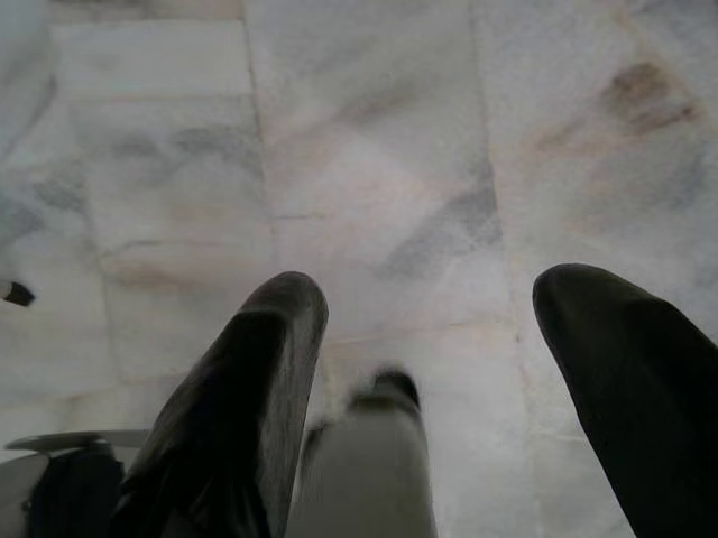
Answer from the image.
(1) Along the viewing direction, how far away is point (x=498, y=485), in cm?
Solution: Approx. 63.1 cm
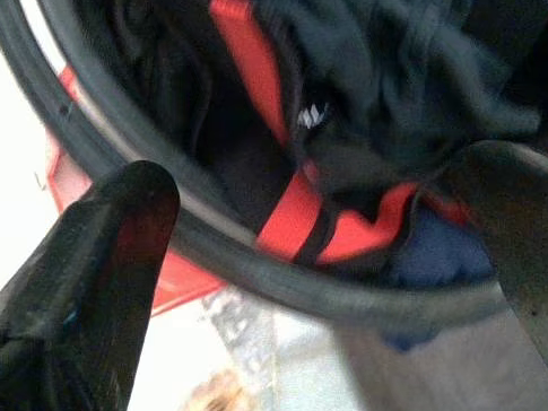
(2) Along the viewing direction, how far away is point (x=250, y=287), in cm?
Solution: Approx. 15.5 cm
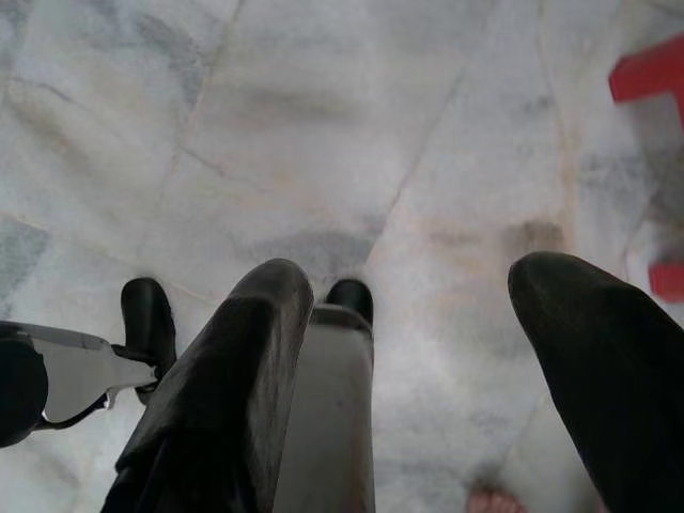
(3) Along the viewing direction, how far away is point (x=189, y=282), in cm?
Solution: Approx. 65.0 cm
